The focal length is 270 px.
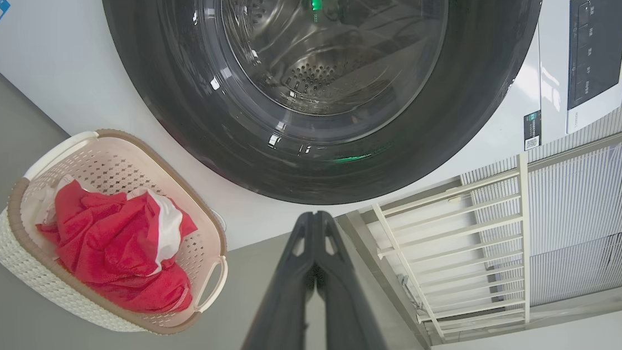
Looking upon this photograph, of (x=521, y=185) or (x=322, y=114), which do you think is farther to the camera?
(x=521, y=185)

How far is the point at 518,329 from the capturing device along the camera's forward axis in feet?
7.195

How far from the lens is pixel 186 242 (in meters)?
0.516

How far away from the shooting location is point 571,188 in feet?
5.457

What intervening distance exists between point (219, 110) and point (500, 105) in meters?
0.395

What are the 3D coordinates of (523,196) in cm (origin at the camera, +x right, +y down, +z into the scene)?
(121.8, 12.1, 149.2)

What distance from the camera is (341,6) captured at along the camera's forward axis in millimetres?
367

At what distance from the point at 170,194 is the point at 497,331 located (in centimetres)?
294.5

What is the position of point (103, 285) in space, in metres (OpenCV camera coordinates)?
(-0.302, 0.160, 0.378)

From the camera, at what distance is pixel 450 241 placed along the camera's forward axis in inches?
69.54

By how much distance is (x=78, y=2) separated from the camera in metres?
0.360

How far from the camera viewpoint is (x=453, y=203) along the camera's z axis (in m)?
1.622

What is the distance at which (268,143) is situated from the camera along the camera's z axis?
445mm

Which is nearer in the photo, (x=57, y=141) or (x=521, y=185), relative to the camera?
(x=57, y=141)

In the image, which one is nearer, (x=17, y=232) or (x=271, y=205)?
(x=17, y=232)

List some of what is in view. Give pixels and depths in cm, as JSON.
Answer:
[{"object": "pale railing", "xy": [459, 232], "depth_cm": 170.6}]

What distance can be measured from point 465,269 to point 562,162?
3.049ft

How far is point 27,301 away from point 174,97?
34.6cm
